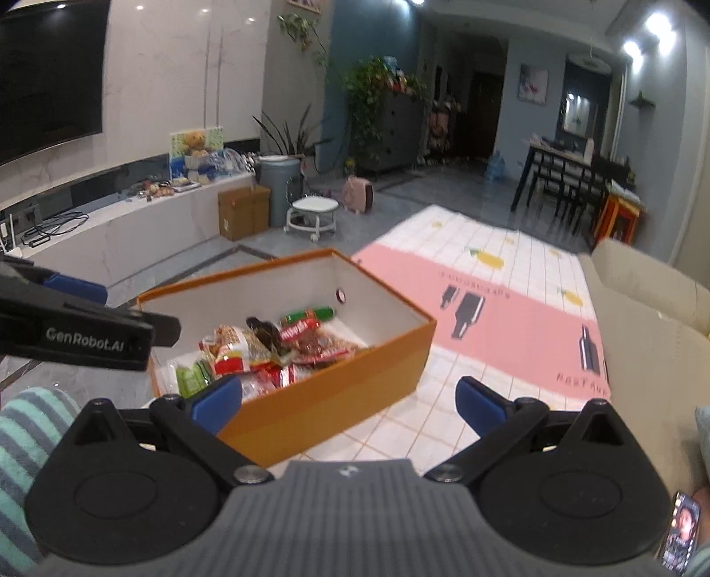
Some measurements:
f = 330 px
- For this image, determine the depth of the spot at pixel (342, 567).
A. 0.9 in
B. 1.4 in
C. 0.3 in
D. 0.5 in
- B.
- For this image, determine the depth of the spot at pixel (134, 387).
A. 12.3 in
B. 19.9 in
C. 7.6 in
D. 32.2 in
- D.
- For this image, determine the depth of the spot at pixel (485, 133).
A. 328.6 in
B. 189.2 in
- B.
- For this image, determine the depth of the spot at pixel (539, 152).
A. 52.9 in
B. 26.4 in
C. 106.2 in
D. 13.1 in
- C.
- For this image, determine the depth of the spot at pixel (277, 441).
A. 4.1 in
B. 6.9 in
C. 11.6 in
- C.
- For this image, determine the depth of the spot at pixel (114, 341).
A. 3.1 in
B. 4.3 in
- B.
